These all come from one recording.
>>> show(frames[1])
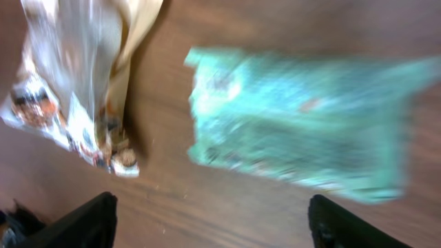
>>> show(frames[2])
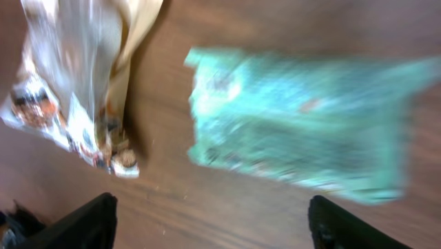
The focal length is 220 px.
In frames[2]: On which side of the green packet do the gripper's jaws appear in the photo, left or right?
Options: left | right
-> left
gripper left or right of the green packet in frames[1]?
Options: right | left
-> left
